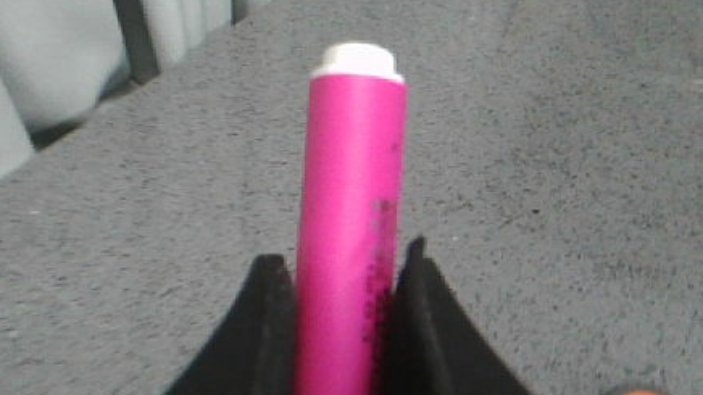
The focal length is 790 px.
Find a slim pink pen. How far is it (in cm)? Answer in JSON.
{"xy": [357, 89], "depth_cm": 11.5}
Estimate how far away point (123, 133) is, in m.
0.47
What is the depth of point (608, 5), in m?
0.62
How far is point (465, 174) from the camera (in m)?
0.45
